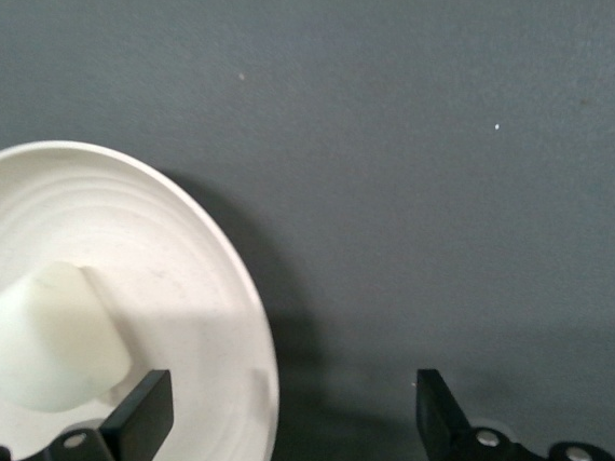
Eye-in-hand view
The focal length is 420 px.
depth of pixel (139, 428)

12.6 centimeters or so.

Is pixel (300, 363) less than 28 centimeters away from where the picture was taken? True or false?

true

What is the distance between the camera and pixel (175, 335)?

Close to 19.4 centimeters.

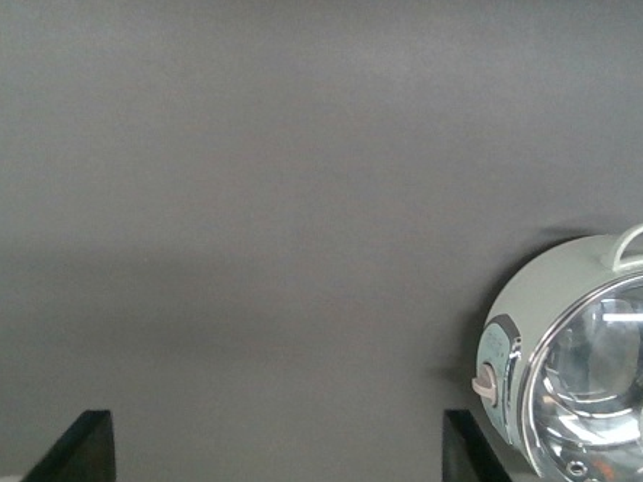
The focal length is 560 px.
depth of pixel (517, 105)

55.3 centimeters or so.

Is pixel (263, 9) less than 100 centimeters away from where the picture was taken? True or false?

true

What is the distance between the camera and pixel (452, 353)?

Close to 61.3 centimeters.

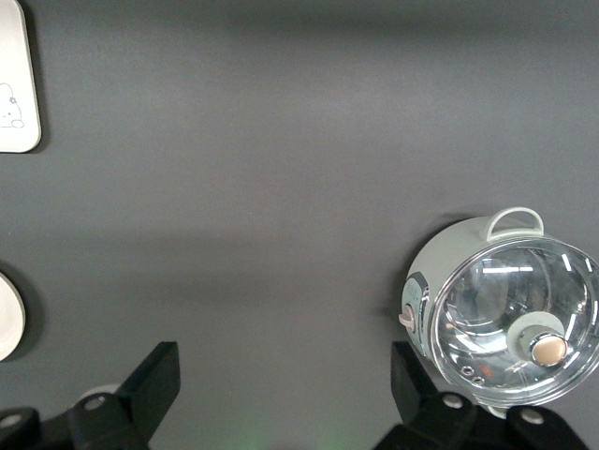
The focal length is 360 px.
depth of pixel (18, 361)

63.3 centimeters or so.

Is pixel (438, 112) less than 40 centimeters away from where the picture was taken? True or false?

false

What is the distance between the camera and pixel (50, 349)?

Close to 62.7 centimeters.

